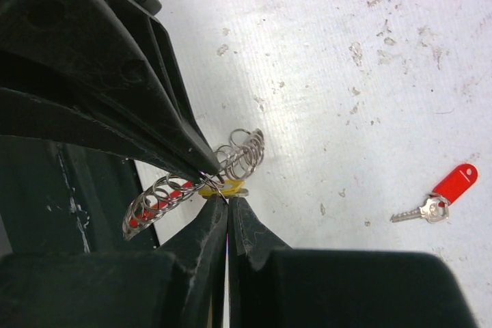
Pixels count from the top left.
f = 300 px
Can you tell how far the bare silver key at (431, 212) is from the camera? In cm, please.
27.6 centimeters.
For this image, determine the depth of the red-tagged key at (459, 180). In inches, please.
10.8 inches.
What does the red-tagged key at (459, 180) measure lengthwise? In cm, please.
4.0 centimeters.
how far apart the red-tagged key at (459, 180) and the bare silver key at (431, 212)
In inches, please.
1.5 inches.
